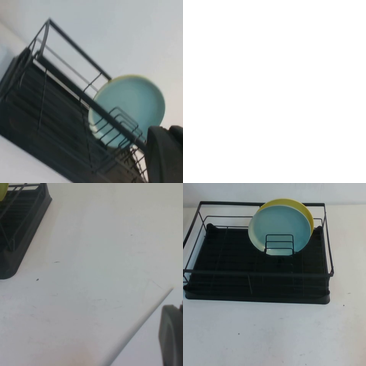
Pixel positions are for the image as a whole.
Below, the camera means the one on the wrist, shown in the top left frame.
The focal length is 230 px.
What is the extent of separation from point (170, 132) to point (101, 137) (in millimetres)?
470

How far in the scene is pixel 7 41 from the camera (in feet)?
2.160

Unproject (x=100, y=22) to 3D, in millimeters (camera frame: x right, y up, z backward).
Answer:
(25, 206, -704)

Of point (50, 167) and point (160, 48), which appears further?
point (160, 48)

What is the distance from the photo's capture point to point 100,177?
433 millimetres

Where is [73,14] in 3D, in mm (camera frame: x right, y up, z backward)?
(-53, 227, -690)

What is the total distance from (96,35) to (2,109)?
1.426 ft

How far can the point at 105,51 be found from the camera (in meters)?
0.743

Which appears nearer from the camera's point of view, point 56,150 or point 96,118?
point 56,150

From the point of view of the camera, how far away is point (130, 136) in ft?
1.356

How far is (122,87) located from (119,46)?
223 mm

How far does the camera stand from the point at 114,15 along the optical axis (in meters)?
0.696

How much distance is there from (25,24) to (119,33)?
285mm

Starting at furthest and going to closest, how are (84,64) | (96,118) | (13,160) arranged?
(84,64) → (96,118) → (13,160)

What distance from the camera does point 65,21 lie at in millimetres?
698

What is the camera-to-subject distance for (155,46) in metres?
0.744

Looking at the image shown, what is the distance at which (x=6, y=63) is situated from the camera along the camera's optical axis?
0.564 m

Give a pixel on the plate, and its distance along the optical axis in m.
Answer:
(129, 103), 0.583 m
